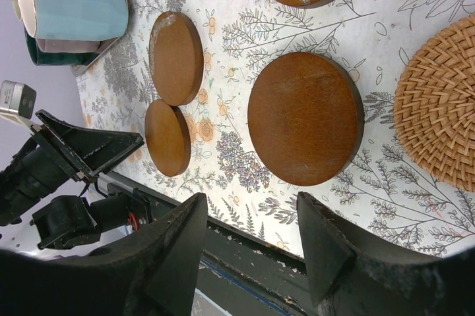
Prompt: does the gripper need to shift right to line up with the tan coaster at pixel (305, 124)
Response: yes

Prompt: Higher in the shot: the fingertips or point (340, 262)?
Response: the fingertips

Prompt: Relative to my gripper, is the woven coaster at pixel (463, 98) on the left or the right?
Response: right

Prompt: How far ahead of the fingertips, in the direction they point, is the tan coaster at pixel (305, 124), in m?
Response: 0.086

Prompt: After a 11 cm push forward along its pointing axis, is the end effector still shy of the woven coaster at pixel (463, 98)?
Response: no

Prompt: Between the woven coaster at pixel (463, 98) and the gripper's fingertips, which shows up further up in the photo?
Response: the woven coaster at pixel (463, 98)

